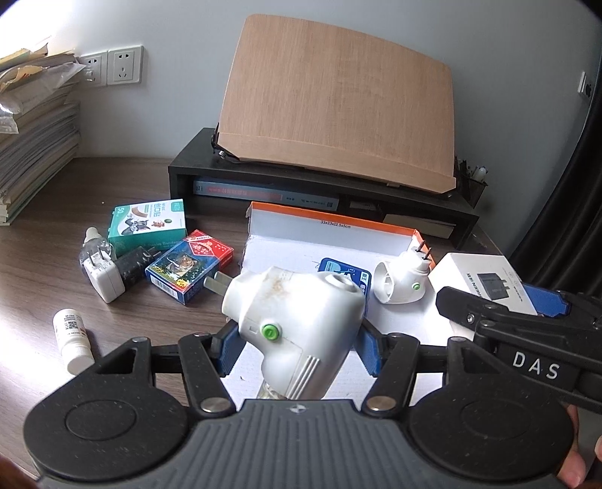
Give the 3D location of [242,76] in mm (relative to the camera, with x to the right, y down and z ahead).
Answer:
(-86, -271, 353)

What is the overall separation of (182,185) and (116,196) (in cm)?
14.0

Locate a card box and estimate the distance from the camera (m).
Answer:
(188, 267), 0.282 m

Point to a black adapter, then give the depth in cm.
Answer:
(134,265), 26.3 cm

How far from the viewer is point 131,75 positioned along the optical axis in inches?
15.77

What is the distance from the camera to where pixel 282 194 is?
434mm

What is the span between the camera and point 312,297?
11.5cm

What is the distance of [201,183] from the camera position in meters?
0.414

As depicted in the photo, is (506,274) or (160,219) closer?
(506,274)

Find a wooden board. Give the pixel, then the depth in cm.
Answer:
(339, 102), 37.9 cm

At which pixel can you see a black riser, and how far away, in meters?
(324, 188), 0.366 meters

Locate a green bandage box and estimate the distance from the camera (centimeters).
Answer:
(149, 224), 30.3 centimeters

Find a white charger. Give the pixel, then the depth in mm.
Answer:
[104,278], 224 mm

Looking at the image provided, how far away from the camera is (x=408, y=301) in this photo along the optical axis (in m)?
0.299

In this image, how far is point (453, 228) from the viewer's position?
45.3cm

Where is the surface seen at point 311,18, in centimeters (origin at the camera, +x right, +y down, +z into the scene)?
(2.2, -43.0, 37.2)

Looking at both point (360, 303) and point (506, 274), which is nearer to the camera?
point (360, 303)

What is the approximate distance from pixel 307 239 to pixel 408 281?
0.146 metres

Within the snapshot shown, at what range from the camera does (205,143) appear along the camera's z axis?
15.96 inches

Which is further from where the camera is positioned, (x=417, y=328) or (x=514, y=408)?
(x=417, y=328)

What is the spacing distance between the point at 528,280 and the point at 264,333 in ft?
3.036

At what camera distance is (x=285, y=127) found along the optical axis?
37.3 centimetres

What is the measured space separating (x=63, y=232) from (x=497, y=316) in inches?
19.01
